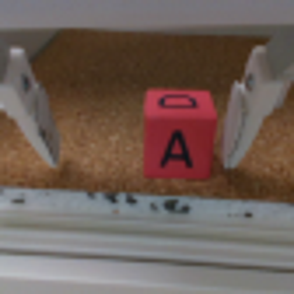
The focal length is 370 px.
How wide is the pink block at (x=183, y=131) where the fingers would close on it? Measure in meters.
Something like 0.032 meters.
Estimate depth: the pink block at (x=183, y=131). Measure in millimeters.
Maybe 178 millimeters.
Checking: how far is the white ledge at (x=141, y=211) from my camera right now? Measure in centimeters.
It's roughly 18.9 centimeters from the lens.
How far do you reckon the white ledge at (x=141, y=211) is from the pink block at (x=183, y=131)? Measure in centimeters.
Close to 4.7 centimeters.
